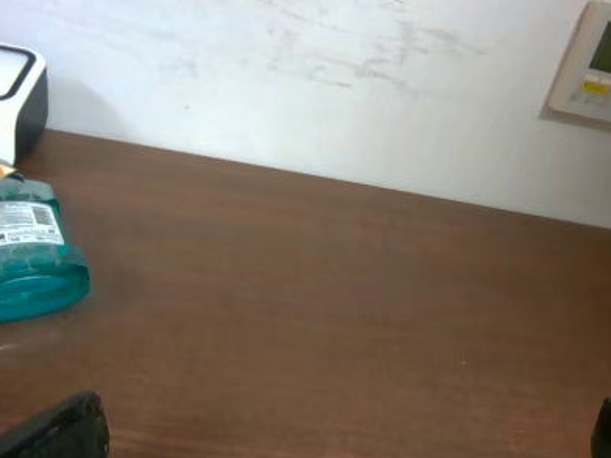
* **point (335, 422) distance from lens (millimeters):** 307
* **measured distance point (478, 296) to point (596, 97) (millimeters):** 326
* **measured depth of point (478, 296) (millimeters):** 464
